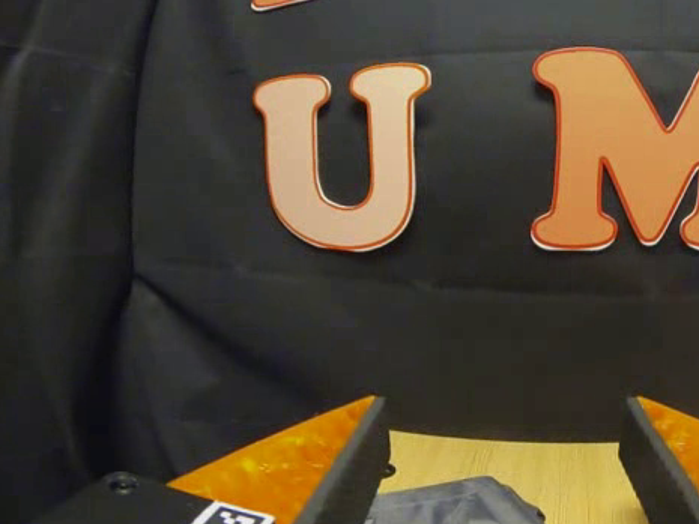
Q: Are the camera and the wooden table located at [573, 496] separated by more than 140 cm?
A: No.
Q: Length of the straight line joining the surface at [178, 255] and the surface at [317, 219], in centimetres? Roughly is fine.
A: Measured point to point, the surface at [178, 255] and the surface at [317, 219] are 34 cm apart.
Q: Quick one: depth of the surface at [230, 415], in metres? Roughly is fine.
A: The surface at [230, 415] is at a depth of 0.97 m.
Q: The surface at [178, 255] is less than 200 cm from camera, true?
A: Yes.
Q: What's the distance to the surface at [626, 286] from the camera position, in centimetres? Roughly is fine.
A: The camera is separated from the surface at [626, 286] by 59 cm.
